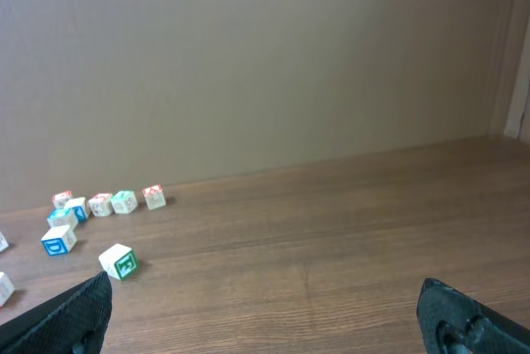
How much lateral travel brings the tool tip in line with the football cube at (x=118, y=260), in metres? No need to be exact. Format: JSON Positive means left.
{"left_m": 0.18}
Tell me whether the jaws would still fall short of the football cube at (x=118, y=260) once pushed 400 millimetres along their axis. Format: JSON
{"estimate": false}
